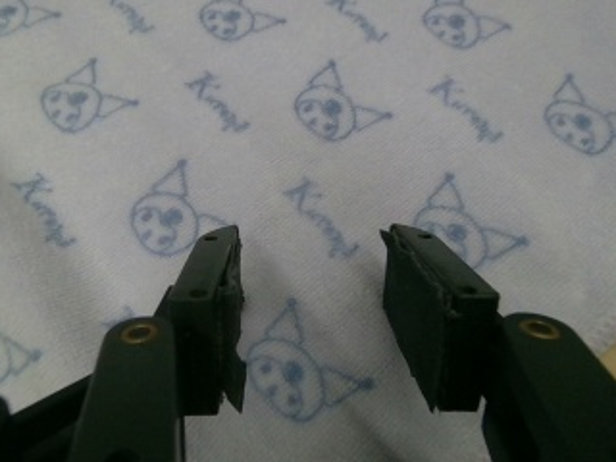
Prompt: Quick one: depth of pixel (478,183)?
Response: Approximately 155 mm.

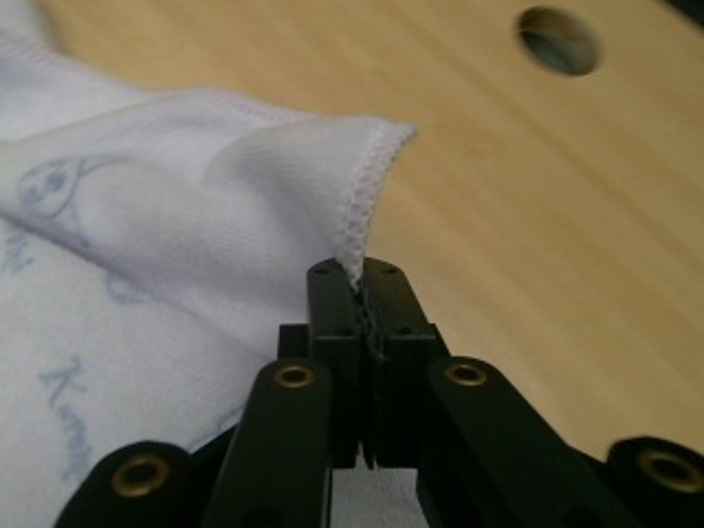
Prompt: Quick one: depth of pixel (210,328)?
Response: Approximately 157 mm.

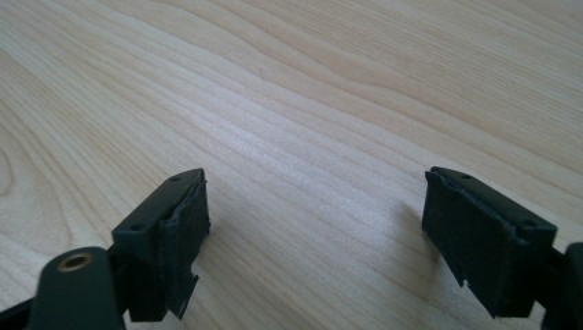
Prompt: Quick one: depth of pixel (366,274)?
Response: Approximately 104 mm.

